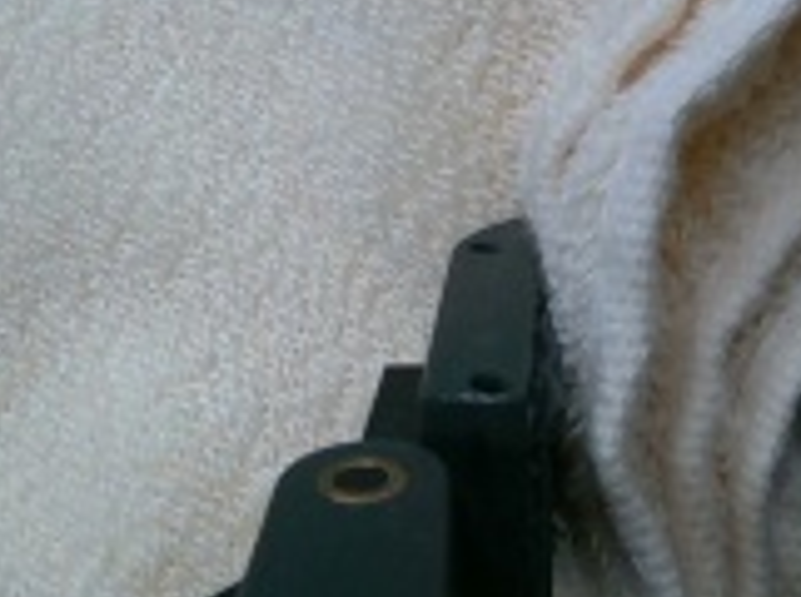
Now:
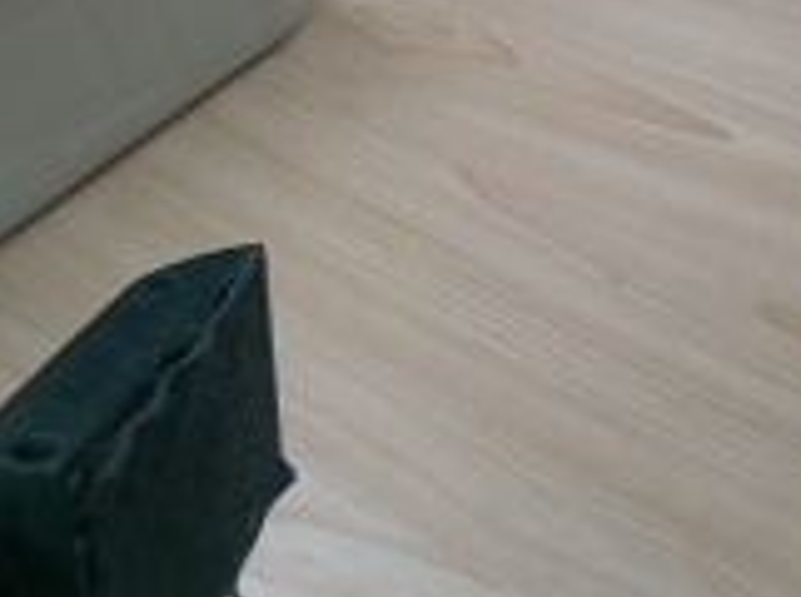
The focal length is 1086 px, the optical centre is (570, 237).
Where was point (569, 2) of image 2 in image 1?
out of view
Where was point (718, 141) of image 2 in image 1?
out of view
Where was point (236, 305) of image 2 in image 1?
on the gripper
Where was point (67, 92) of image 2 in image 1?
hidden
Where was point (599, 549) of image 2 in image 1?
out of view
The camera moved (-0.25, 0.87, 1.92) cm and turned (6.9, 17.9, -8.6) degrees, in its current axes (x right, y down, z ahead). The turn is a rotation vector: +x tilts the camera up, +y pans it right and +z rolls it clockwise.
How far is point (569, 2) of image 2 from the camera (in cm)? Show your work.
Match in image 1: out of view, so can't triangulate
Depth by eye ~ 35.3 cm
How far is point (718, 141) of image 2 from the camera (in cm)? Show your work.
Match in image 1: out of view, so can't triangulate
Depth by eye ~ 30.1 cm
